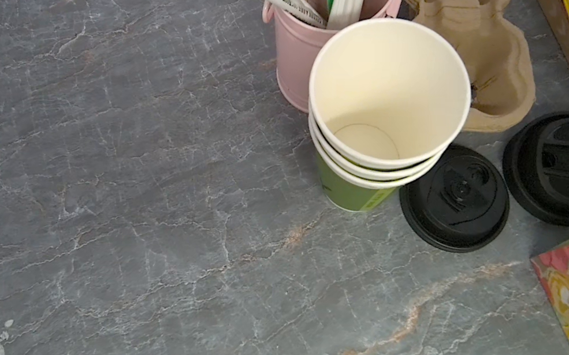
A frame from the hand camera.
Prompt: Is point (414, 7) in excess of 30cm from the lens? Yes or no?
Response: yes

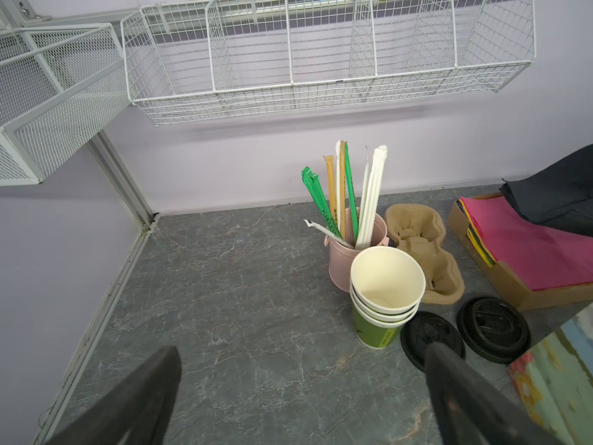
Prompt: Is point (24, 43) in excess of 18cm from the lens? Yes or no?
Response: yes

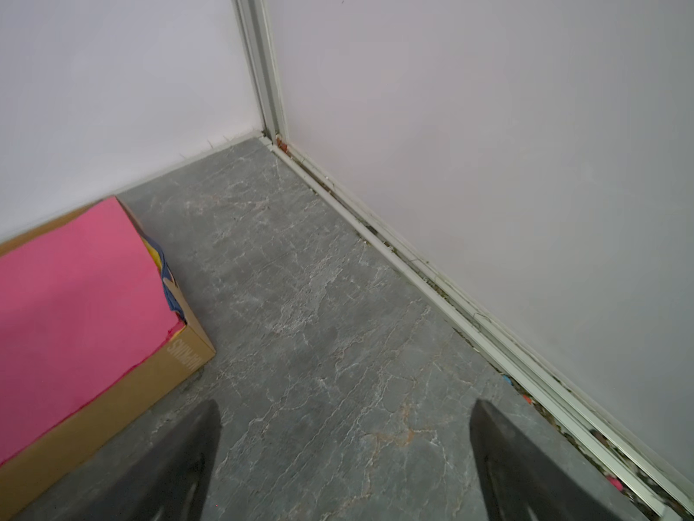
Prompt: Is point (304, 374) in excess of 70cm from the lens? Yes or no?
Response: no

